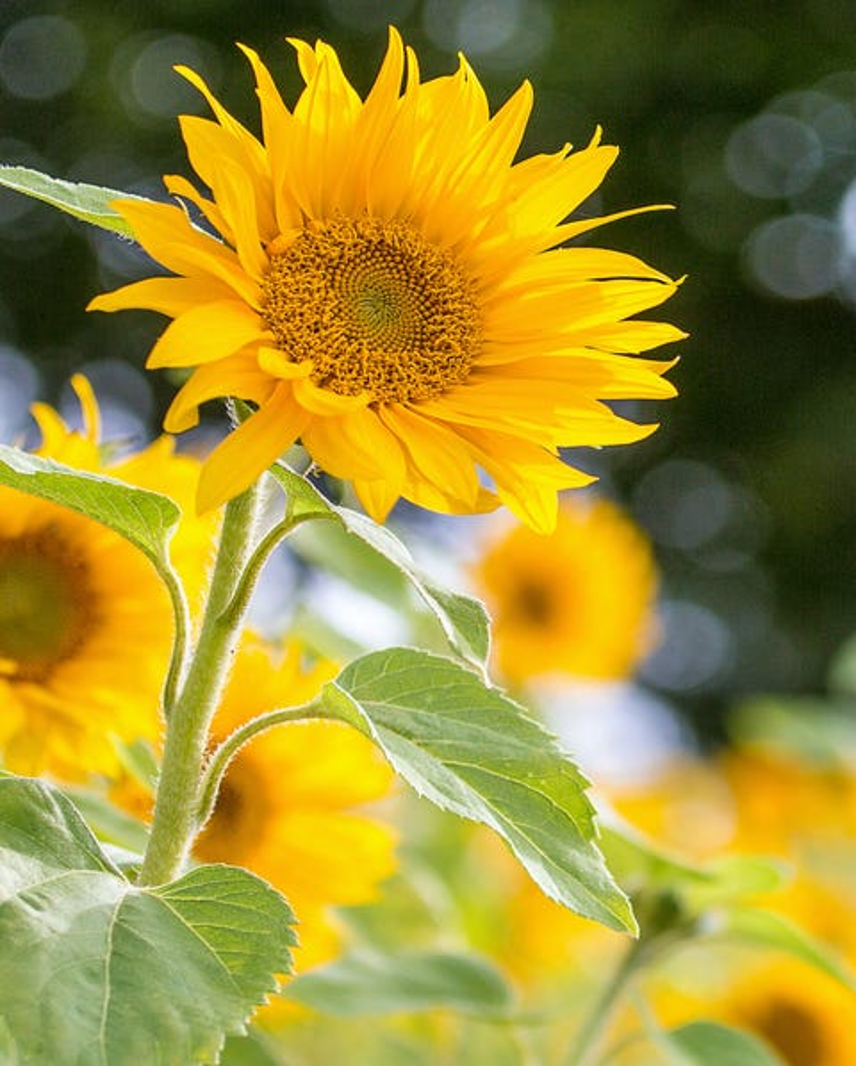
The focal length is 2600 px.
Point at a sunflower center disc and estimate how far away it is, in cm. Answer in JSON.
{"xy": [371, 311], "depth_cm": 78.1}
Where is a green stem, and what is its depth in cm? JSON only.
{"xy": [200, 699], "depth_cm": 70.7}
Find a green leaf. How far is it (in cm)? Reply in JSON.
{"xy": [482, 769], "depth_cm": 70.6}
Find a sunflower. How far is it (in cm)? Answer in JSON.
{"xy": [395, 293], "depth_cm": 79.0}
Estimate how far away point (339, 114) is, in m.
0.763
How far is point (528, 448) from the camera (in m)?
0.728
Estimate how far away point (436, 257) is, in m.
0.802
